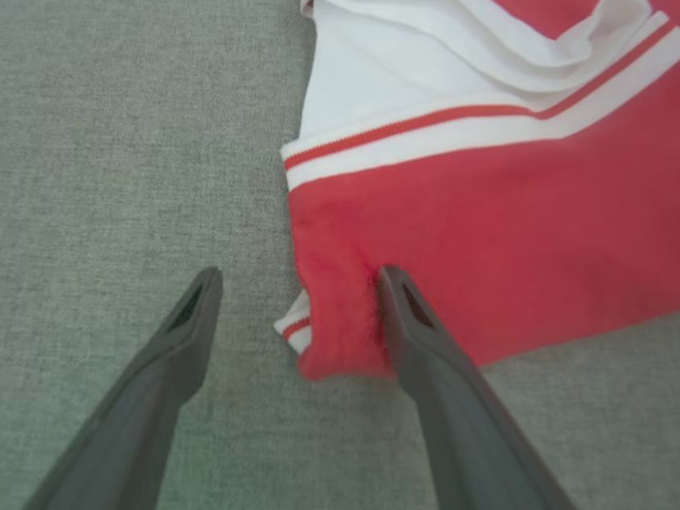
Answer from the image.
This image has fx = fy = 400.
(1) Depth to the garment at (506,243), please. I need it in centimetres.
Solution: 12.9 centimetres
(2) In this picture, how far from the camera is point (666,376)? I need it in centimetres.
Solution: 12.8 centimetres
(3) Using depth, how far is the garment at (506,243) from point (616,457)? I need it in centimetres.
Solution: 6.8 centimetres
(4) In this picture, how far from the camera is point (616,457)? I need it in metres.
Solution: 0.116 metres
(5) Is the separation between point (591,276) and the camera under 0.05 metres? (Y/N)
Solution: N
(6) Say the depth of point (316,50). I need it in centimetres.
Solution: 14.6 centimetres
